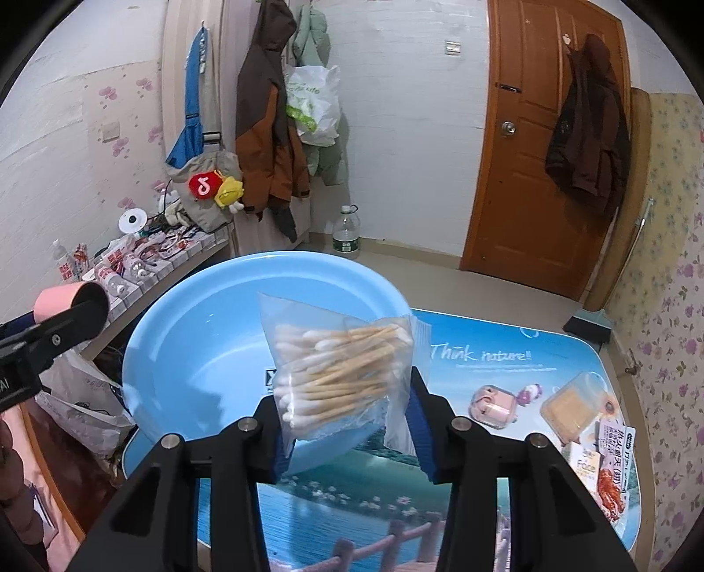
The actual distance between the spot at pixel (259, 248) and the spot at pixel (498, 137) is close to 54 in.
The vector from the spot at pixel (525, 411) to the spot at pixel (447, 365) has a length of 4 in.
By my estimate, the spot at pixel (259, 248) is 49 in from the camera.
From the viewpoint of this photo, the spot at pixel (498, 137) is 41 in away.
The straight-line distance between the spot at pixel (552, 279) and the spot at pixel (388, 521) is 69 in.
The range from the camera to the spot at pixel (525, 411) is 9 in.
